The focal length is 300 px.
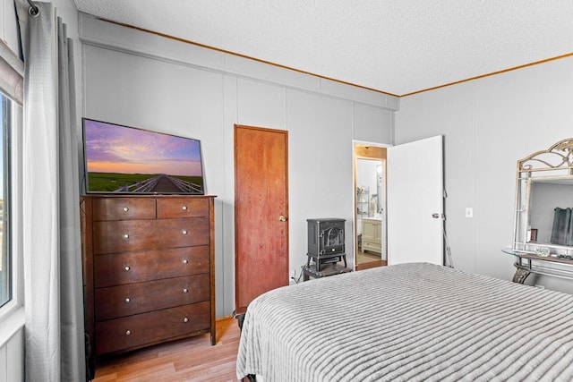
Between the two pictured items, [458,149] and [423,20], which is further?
[458,149]

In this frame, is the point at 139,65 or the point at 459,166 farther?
the point at 459,166

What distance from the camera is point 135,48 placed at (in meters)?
2.62

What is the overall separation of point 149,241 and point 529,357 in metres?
2.26

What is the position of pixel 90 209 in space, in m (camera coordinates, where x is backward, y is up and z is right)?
(-2.05, -0.13, -1.34)

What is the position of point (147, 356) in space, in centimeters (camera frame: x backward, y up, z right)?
(-233, -129, -108)

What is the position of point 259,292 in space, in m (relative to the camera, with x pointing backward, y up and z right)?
(-3.32, -1.13, -0.30)

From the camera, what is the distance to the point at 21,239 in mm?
1572

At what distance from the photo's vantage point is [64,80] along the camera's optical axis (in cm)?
168

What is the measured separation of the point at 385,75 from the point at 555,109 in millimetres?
1726

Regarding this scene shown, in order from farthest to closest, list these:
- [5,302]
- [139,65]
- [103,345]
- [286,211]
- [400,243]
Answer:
1. [400,243]
2. [286,211]
3. [139,65]
4. [103,345]
5. [5,302]

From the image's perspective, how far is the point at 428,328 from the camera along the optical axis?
1.25 metres

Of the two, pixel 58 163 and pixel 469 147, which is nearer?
pixel 58 163

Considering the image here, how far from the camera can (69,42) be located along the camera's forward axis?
6.13 ft

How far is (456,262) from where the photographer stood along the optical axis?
375cm

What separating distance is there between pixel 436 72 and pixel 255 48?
6.87 ft

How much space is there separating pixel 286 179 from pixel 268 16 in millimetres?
1704

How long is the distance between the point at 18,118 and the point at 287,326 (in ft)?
5.69

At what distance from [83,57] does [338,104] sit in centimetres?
279

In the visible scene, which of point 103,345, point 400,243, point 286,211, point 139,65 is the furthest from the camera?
point 400,243

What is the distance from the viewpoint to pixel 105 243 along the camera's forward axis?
2109mm

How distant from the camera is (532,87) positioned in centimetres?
317

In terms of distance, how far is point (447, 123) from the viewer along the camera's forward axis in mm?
3873
